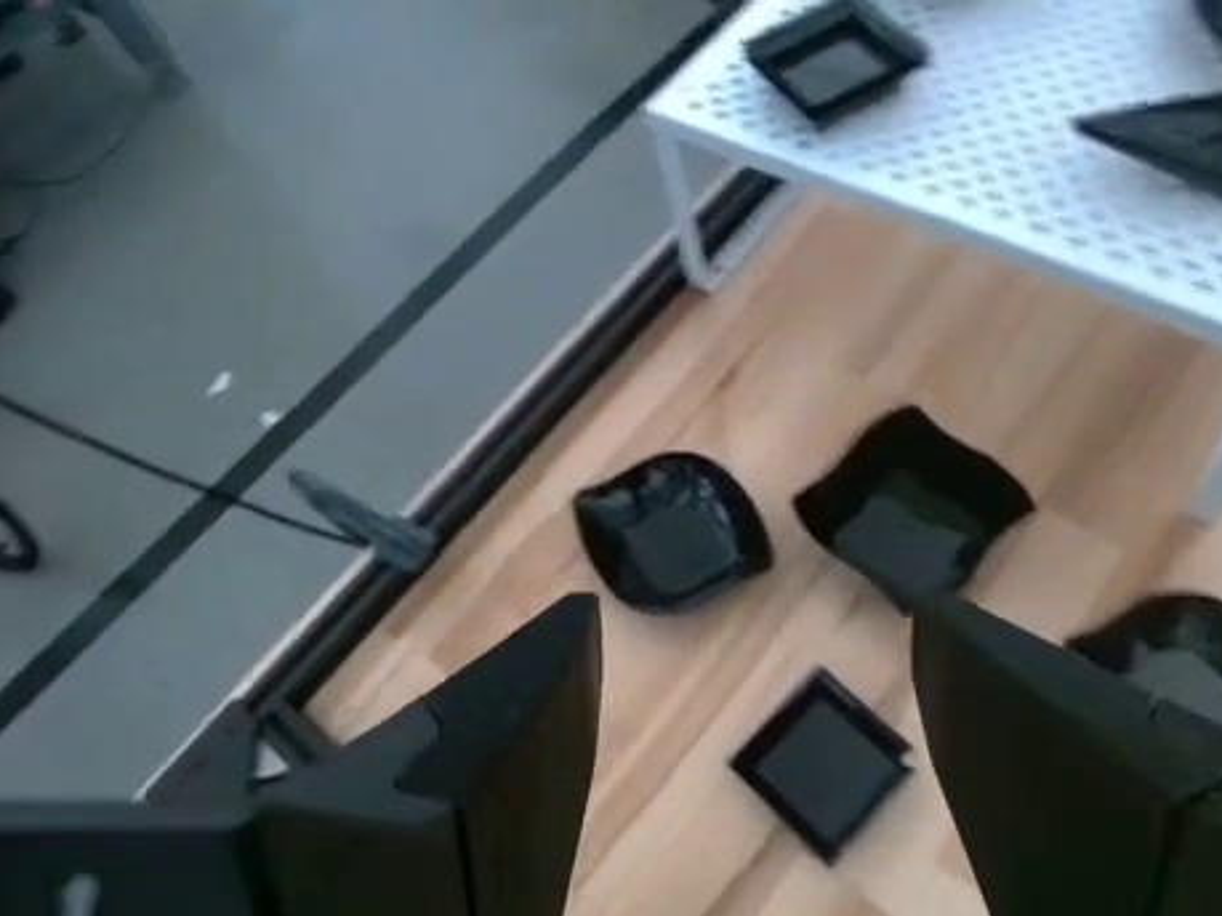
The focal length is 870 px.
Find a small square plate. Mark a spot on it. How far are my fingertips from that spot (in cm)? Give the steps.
Where the fingertips would meet: at (766, 638), depth ≈ 11.0 cm
Small square plate: at (821, 762), depth ≈ 37.7 cm
Forward = object depth − fingertip depth = 37.7 − 11.0 = 26.7 cm
Right of the fingertips ≈ 4.9 cm
Down from the fingertips ≈ 10.1 cm
Total distance = √(forward² + right² + down²) = √(26.7² + 4.9² + 10.1²) = 29.0 cm
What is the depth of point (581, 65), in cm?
200.2
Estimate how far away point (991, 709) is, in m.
0.084
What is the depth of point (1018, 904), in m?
0.080
